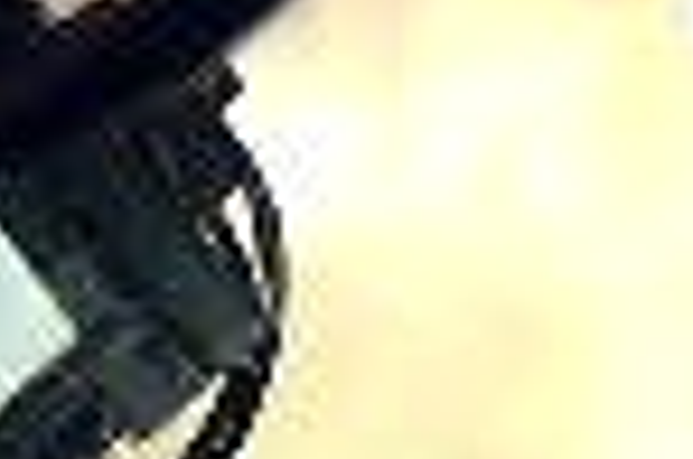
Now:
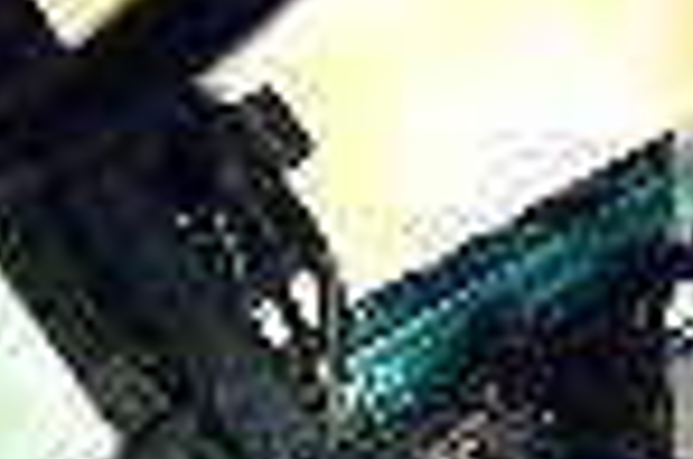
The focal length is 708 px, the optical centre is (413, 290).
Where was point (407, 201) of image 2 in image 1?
out of view
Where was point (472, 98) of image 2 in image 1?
out of view
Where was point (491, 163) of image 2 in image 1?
out of view
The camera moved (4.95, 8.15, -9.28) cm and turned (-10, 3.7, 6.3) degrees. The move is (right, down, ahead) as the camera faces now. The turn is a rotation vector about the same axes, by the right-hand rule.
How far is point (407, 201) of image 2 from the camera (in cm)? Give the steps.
Match in image 1: out of view, so can't triangulate
Depth by eye ≈ 29.8 cm
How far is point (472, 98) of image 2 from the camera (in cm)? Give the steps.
Match in image 1: out of view, so can't triangulate
Depth by eye ≈ 29.3 cm
